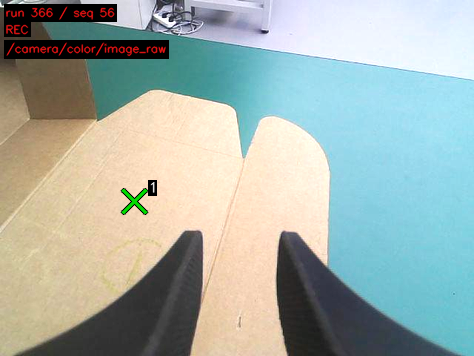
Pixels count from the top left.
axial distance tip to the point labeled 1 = 18.0 cm
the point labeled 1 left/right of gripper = left
